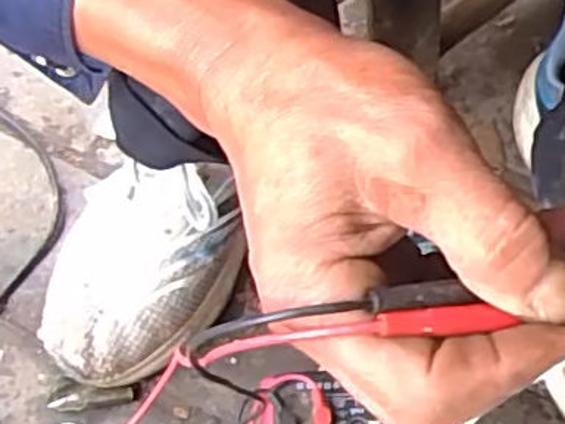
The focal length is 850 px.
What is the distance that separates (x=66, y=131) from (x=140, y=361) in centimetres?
21.4

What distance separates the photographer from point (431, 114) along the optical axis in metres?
0.23

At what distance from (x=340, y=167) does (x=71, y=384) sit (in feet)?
1.12

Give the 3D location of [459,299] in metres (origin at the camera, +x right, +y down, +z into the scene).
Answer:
(0.048, 0.025, 0.236)

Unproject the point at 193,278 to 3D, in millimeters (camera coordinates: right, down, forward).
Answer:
(-52, 40, 493)

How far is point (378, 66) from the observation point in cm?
24.3

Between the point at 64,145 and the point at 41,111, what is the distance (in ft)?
0.12

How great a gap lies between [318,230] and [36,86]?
482 millimetres

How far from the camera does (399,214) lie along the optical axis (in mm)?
231

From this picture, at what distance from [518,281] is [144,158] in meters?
0.22

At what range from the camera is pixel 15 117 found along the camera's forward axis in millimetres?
644

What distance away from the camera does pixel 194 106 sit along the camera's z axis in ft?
0.93

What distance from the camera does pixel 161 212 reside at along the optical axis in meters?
0.49

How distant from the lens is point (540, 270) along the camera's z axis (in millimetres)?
229

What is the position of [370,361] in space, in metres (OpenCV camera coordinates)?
(0.023, 0.040, 0.224)

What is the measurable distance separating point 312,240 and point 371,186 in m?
0.02

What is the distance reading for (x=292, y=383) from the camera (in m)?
0.47

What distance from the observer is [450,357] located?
0.22m
